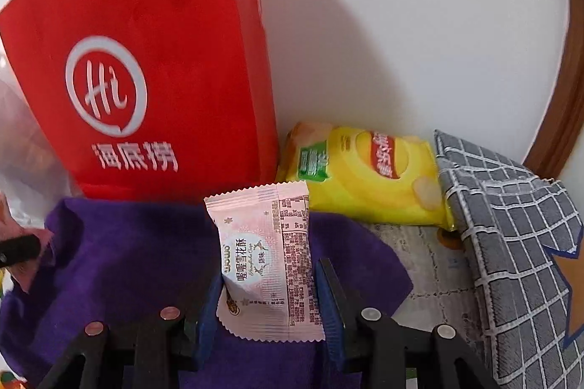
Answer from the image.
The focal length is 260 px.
How far off is the pink snack packet at (268, 297) from whoever took this picture (inches)? Return JSON. Answer: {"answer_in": 4}
Is the width of the pink snack packet at (268, 297) above 0.9 inches? Return JSON. Answer: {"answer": true}
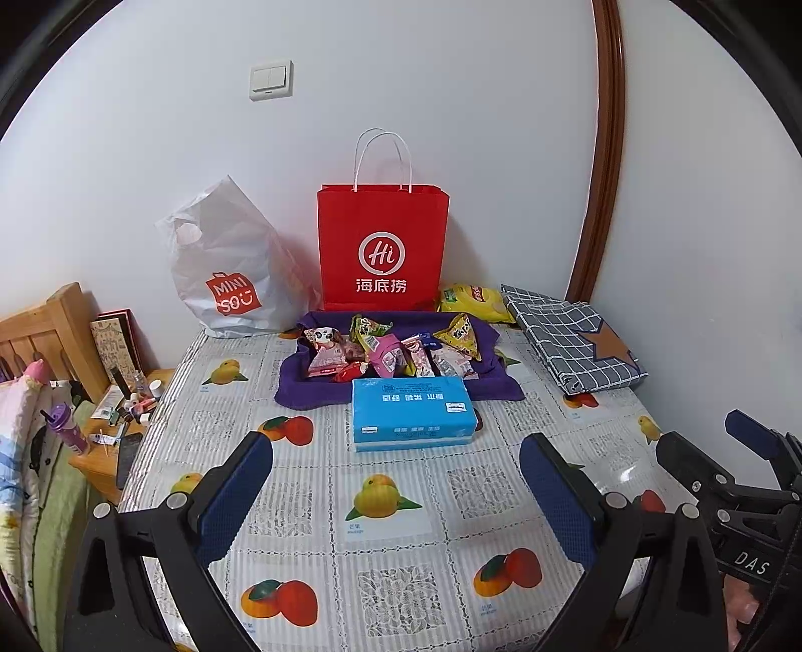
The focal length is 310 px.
How far off is the purple cloth from whoever took this picture (inches)? Return JSON. Answer: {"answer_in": 17}
